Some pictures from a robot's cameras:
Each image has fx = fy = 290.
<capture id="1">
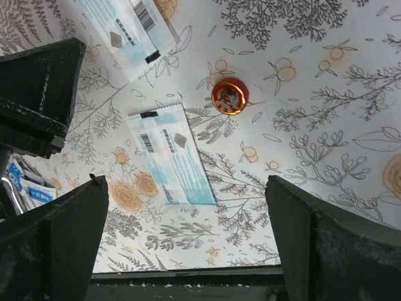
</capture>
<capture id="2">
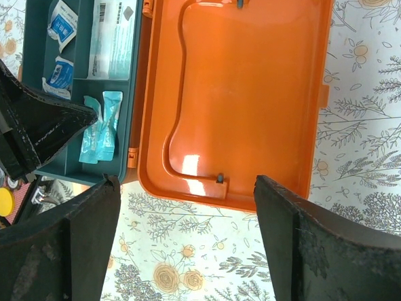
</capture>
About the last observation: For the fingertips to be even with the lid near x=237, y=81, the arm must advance fifteen centimetres.
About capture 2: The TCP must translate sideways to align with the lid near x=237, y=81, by five centimetres right.
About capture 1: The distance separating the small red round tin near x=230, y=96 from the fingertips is eight centimetres.
